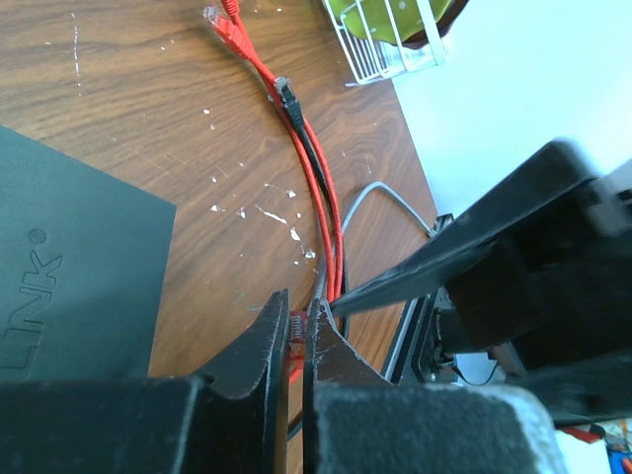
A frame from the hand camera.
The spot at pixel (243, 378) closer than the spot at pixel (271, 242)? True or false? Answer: True
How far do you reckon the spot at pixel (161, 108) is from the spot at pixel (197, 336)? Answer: About 14 centimetres, straight-line.
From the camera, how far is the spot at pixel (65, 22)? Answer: Depth: 19 centimetres.
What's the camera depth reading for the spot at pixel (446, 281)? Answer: 20 centimetres, roughly.
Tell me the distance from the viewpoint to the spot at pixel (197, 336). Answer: 22 centimetres or so.
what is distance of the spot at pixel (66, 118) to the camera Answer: It's roughly 18 centimetres from the lens.
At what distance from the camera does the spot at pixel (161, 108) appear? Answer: Roughly 23 centimetres from the viewpoint.
